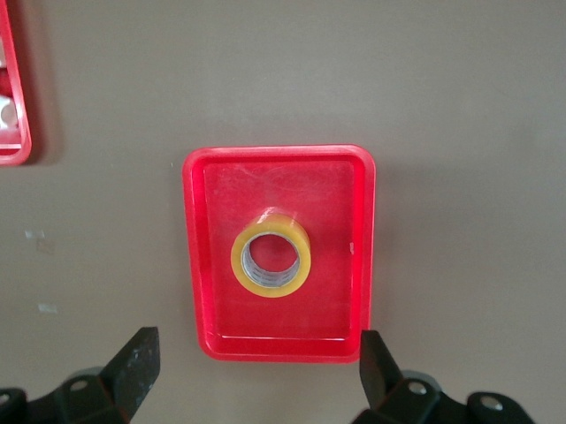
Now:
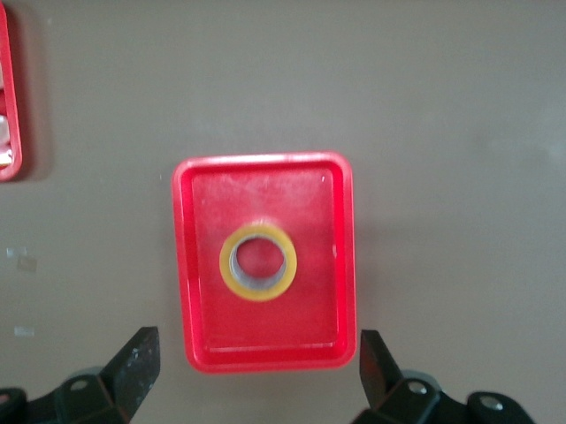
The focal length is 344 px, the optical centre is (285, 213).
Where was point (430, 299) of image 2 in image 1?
[451, 301]
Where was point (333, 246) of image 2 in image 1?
[351, 243]
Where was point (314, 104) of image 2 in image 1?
[338, 88]
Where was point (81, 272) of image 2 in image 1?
[97, 257]
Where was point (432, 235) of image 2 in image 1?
[460, 236]
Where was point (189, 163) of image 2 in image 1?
[200, 154]
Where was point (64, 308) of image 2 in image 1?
[82, 290]
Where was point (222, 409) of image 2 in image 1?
[234, 391]
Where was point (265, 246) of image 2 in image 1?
[279, 242]
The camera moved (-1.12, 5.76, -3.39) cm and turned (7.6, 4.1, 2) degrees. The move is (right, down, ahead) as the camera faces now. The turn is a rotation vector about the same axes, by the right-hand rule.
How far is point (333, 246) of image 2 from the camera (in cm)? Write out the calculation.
Same point in image 1: (351, 243)
Lens distortion: small
Corrected for the turn = (351, 243) rotated by (-7.6, -4.1, -2) degrees = (329, 287)
Parallax in y = 287 − 246 = 41 px
Pixels from centre = 287 − 213 = 74 px
Depth = (focal length × move down − pixels from centre × move ahead) / parallax = (344 × 5.76 − 74 × (-3.39)) / 41 = (1981.44 − (-250.86)) / 41 = 2232.3 / 41 = 54.4 cm
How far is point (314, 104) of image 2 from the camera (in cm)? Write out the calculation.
Same point in image 1: (338, 88)
Lens distortion: small
Corrected for the turn = (338, 88) rotated by (-7.6, -4.1, -2) degrees = (308, 137)
Parallax in y = 137 − 104 = 33 px
Pixels from centre = 137 − 213 = -76 px
Depth = (focal length × move down − pixels from centre × move ahead) / parallax = (344 × 5.76 − (-76) × (-3.39)) / 33 = (1981.44 − 257.64) / 33 = 1723.8 / 33 = 52.2 cm
